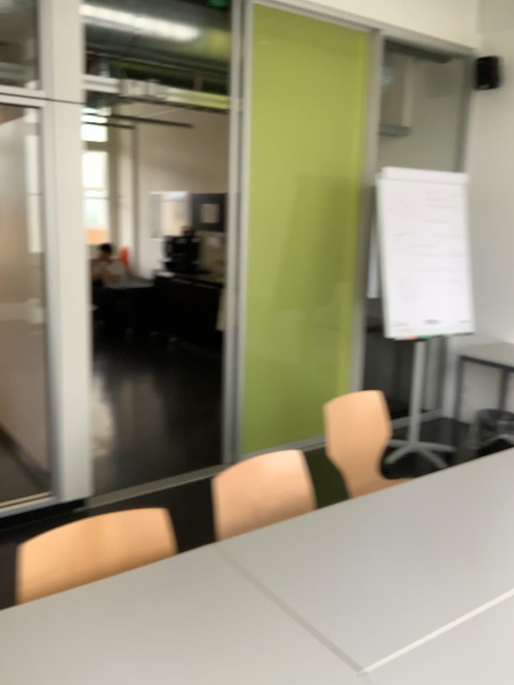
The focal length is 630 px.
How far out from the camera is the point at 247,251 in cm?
392

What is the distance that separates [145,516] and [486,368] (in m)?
3.44

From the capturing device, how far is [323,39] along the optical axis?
3937 mm

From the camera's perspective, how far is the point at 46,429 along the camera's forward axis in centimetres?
393

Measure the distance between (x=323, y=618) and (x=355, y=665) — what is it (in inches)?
6.0

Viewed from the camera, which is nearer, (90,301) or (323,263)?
(90,301)

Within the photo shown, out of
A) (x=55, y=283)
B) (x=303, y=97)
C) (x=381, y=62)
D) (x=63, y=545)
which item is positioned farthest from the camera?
(x=381, y=62)

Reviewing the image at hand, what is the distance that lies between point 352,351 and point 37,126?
8.44ft

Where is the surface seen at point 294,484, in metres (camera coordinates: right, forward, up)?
(0.13, 2.19, -0.49)

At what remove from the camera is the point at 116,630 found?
138 cm

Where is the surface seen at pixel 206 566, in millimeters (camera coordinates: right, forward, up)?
(-130, 1639, -580)

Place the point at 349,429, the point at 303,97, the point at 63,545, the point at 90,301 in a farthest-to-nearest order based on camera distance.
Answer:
the point at 303,97
the point at 90,301
the point at 349,429
the point at 63,545

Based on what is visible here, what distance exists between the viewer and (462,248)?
167 inches

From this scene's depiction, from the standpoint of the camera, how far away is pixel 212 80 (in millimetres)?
4324

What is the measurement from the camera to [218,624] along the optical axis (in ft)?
4.61

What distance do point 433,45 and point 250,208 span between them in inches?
73.8

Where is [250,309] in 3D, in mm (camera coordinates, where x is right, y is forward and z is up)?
(-42, 4012, 208)

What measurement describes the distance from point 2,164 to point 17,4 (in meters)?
1.35

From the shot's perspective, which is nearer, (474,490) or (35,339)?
(474,490)

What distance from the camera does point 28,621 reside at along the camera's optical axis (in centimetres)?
139

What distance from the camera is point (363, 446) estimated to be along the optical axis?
9.53 ft

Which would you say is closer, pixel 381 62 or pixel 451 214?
pixel 451 214

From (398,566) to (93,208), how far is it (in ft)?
7.69
